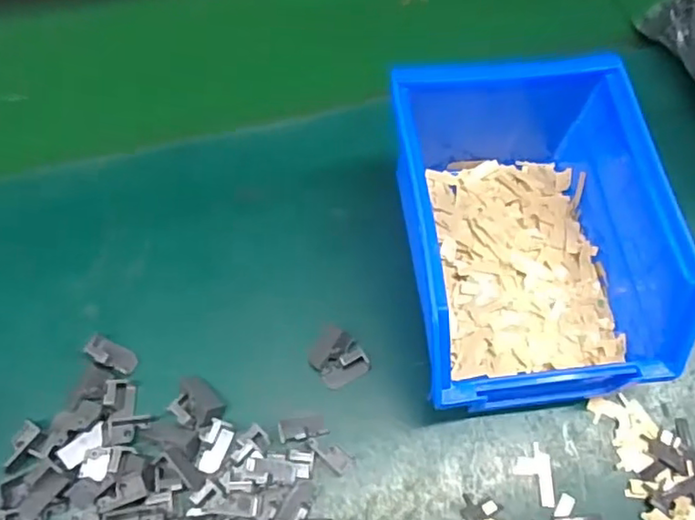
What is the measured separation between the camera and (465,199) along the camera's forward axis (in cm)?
31.4

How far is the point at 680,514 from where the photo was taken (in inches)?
10.02

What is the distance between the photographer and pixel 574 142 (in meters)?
0.307

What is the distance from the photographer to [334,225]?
31.1cm

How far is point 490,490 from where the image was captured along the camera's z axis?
261 millimetres

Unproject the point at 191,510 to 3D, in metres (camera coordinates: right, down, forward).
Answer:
(-0.064, 0.102, 0.248)

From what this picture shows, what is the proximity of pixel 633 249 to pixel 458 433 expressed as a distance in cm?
11.3

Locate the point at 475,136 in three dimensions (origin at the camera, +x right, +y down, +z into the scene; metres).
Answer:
(0.068, -0.066, 0.322)

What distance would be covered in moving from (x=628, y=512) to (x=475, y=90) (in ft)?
0.684

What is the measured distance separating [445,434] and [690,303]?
0.115 metres

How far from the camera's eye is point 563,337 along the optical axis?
0.912ft

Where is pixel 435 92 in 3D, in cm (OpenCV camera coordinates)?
(4.4, -8.4, 30.4)

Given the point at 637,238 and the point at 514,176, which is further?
the point at 514,176

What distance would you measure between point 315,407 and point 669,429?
6.41 inches

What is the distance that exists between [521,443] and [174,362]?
6.39 inches

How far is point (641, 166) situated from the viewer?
0.843ft

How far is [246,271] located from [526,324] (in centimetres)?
13.6

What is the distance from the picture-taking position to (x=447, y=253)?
0.299 meters

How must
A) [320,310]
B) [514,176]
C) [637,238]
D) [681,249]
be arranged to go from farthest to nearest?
[514,176]
[320,310]
[637,238]
[681,249]

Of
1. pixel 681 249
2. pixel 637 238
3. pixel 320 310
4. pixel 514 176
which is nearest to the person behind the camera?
pixel 681 249

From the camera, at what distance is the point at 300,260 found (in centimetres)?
30.3
